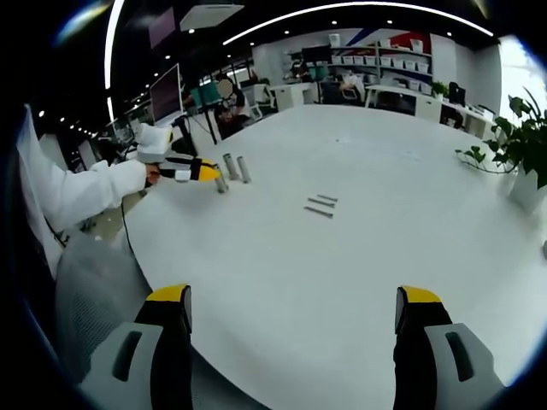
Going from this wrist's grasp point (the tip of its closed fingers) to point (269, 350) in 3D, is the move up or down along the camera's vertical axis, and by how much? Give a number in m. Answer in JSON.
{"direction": "down", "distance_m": 0.092}

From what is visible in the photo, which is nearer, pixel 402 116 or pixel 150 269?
pixel 150 269

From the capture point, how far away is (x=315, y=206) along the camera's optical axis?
1.023ft

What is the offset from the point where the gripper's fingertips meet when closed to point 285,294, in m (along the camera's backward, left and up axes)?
(-0.078, 0.002, -0.042)

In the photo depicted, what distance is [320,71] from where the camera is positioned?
122.15 inches

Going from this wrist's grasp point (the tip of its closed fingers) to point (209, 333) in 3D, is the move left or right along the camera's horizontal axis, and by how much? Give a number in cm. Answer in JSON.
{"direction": "left", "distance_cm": 9.6}

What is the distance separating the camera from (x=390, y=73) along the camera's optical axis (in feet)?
10.193

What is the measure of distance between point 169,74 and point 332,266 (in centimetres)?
94.0

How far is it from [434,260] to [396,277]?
0.240 feet

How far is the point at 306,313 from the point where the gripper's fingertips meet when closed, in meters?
0.082

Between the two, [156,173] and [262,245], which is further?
[156,173]

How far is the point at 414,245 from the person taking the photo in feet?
0.695

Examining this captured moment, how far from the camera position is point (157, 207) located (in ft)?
1.360

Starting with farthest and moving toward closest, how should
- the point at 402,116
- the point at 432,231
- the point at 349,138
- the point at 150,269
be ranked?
the point at 402,116 > the point at 349,138 > the point at 150,269 > the point at 432,231

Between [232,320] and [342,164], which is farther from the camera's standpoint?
[342,164]

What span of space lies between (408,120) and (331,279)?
0.889m

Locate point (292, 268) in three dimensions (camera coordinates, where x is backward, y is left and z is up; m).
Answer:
(-0.230, -0.011, -0.078)

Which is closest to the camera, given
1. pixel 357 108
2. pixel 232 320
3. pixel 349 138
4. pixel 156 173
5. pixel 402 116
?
pixel 232 320

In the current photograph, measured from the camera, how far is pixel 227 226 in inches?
12.26

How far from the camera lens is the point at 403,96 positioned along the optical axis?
8.662 ft

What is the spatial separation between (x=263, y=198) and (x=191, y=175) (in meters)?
0.154

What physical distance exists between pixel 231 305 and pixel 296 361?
0.107m

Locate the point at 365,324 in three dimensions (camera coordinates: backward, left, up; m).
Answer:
(-0.156, -0.089, -0.127)

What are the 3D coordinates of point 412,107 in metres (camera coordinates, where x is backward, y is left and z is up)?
(-2.624, -2.667, 2.122)

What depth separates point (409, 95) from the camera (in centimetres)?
185.2

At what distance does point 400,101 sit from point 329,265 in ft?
13.868

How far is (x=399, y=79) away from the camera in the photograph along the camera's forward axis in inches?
119.94
